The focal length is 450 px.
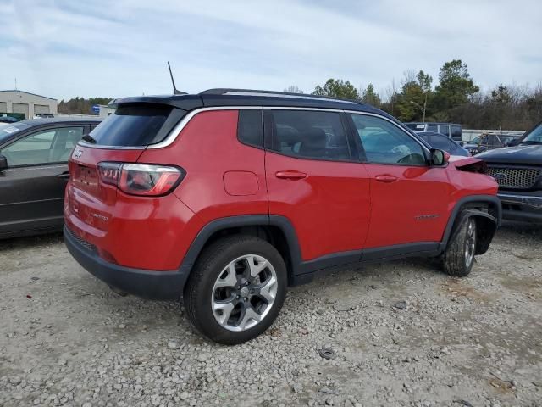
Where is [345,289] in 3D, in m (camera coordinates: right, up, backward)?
(0.74, -0.85, -4.42)

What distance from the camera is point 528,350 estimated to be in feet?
10.9

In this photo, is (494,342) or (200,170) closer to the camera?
(200,170)

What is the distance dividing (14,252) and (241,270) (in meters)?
3.46

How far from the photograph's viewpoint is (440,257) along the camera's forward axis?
4852mm

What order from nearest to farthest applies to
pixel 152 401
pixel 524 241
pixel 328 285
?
pixel 152 401 < pixel 328 285 < pixel 524 241

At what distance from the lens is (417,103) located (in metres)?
61.3

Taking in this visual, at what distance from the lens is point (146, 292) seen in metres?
2.88

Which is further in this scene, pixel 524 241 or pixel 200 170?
pixel 524 241

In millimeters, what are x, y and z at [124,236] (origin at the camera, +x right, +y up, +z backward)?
(-921, -210, -2812)

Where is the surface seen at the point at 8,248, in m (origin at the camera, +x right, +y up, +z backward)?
(-3.16, -0.55, -5.41)

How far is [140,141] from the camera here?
116 inches

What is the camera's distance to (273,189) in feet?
10.5

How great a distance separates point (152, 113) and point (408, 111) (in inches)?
2483

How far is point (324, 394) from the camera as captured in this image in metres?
2.74

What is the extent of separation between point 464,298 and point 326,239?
171cm

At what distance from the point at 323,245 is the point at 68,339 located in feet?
6.67

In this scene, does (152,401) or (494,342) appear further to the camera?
(494,342)

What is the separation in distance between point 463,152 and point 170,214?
12.3m

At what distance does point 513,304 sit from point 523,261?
169 cm

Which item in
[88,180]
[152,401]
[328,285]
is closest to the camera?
[152,401]

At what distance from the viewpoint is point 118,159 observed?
9.49 feet

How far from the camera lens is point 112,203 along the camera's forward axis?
9.45 ft
